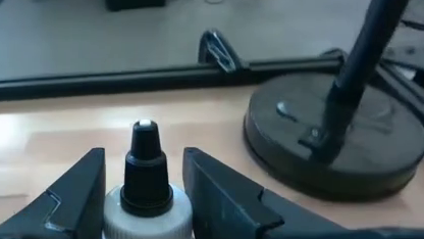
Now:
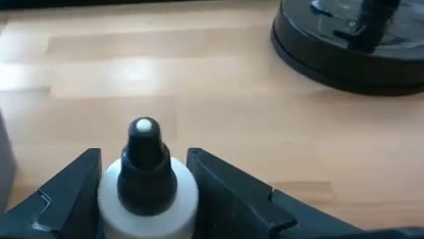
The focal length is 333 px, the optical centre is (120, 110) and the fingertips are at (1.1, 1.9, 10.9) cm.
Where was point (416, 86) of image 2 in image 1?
[377, 194]
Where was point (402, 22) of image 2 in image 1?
[361, 128]
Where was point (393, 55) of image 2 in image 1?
[353, 167]
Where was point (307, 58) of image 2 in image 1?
[275, 163]
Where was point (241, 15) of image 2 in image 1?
[216, 107]
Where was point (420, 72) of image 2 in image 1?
[380, 182]
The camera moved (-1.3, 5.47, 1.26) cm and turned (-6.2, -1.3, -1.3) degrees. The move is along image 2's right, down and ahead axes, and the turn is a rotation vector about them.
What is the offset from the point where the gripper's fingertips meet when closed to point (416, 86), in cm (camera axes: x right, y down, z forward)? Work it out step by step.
In image 1: (377, 194)
Lens distortion: small
Without the rotation = (377, 194) rotated by (6.2, 1.3, 1.3) degrees = (382, 163)
Shift in y = 163 - 86 = 77 px
Pixels from centre = 163 - 110 = 53 px
Depth = (focal length × move down - pixels from centre × move ahead) / shift = (333 × 5.47 - 53 × 1.26) / 77 = (1821.51 - 66.78) / 77 = 1754.73 / 77 = 22.8 cm
Right of the camera ≈ 20.5 cm
Down from the camera ≈ -1.7 cm
From the fingertips = (right, down, depth) - fingertips = (20.5, -1.7, 22.8) - (1.1, 1.9, 10.9) = (19.4, -3.6, 11.9) cm
Between the fingers? no
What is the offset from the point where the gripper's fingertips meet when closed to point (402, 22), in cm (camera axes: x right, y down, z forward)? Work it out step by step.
In image 1: (361, 128)
Lens distortion: small
Without the rotation = (361, 128) rotated by (6.2, 1.3, 1.3) degrees = (372, 98)
Shift in y = 98 - 22 = 76 px
Pixels from centre = 98 - 110 = -12 px
Depth = (focal length × move down - pixels from centre × move ahead) / shift = (333 × 5.47 - (-12) × 1.26) / 76 = (1821.51 - (-15.12)) / 76 = 1836.63 / 76 = 24.2 cm
Right of the camera ≈ 20.8 cm
Down from the camera ≈ -6.4 cm
From the fingertips = (right, down, depth) - fingertips = (20.8, -6.4, 24.2) - (1.1, 1.9, 10.9) = (19.7, -8.3, 13.3) cm
Between the fingers? no
